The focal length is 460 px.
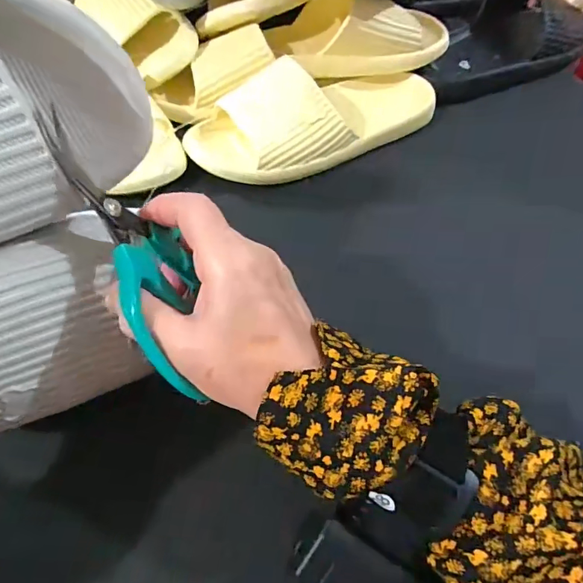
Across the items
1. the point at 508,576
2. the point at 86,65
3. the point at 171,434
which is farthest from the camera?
the point at 171,434

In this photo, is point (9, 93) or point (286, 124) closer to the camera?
point (9, 93)

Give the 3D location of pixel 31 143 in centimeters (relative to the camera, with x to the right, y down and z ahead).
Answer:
(-11.3, -6.4, 19.8)

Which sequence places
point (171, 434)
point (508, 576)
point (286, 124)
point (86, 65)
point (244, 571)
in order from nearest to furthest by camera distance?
point (508, 576) < point (86, 65) < point (244, 571) < point (171, 434) < point (286, 124)

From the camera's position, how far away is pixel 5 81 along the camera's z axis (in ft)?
0.623

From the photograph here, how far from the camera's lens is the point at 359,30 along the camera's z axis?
432 mm

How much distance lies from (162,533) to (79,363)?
0.104 meters

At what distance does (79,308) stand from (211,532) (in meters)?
0.141

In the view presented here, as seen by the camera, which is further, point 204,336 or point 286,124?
point 286,124

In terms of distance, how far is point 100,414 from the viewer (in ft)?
0.892

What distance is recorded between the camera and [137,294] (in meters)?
0.205

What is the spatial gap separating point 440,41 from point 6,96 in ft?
1.419

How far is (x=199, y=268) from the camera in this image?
210 millimetres

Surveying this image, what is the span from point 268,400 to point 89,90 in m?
0.171

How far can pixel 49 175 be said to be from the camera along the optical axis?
20.7cm

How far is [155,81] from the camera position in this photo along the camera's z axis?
436 millimetres

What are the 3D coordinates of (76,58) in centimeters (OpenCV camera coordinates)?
(-10.0, -10.9, 21.4)

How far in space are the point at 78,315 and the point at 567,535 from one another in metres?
0.240

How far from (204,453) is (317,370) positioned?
0.351ft

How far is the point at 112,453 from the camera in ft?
0.875

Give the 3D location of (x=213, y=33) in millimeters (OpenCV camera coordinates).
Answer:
(-79, -262, 464)

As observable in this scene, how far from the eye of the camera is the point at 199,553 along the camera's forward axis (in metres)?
0.247

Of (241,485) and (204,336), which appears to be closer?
(204,336)
